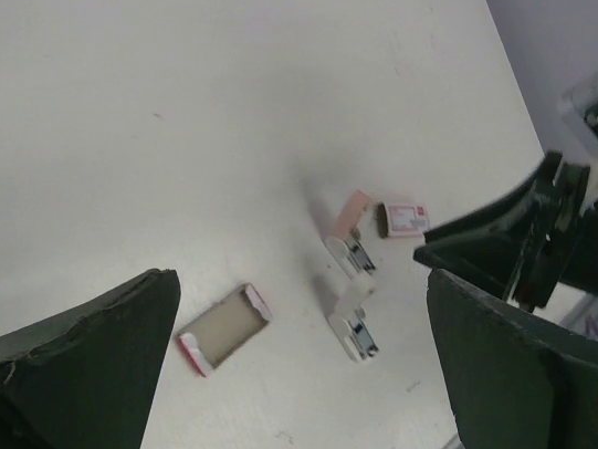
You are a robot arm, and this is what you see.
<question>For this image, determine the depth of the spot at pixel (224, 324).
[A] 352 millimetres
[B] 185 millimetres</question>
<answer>A</answer>
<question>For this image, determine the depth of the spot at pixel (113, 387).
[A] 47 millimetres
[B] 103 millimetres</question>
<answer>B</answer>
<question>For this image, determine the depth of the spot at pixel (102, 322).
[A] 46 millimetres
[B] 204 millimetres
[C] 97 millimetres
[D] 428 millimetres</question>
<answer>C</answer>
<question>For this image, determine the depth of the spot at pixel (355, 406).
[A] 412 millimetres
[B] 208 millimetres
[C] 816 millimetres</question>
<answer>A</answer>
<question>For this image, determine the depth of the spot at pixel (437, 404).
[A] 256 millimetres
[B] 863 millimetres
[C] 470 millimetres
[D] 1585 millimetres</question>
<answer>C</answer>
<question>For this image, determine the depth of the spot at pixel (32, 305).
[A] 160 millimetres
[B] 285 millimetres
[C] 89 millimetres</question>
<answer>B</answer>
